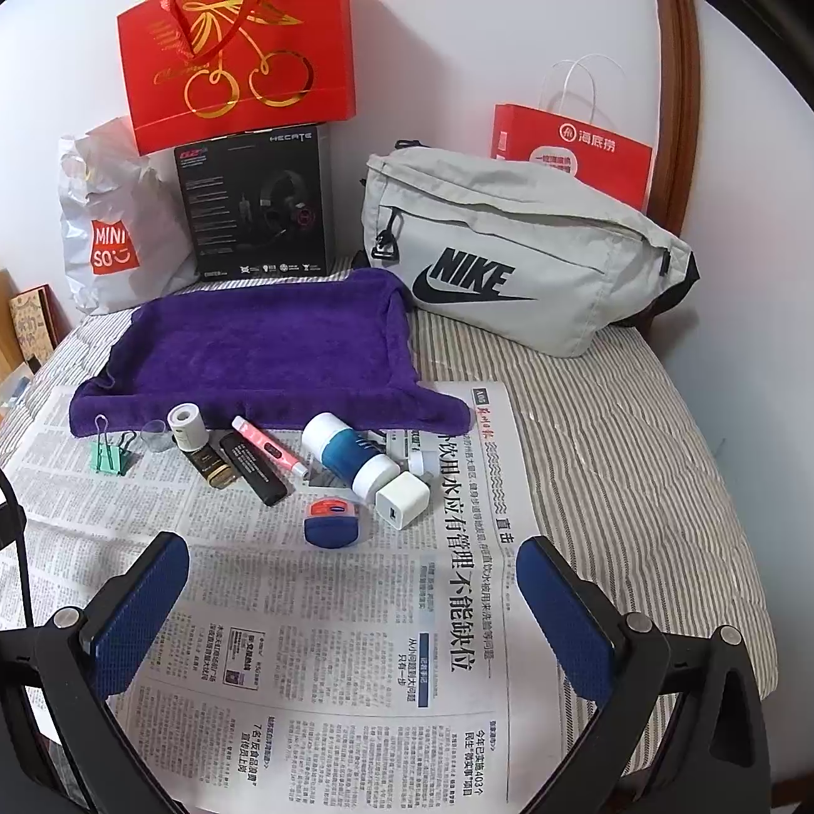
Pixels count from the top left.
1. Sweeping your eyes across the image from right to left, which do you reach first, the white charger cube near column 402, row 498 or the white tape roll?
The white charger cube.
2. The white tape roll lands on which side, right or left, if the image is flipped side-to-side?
Right.
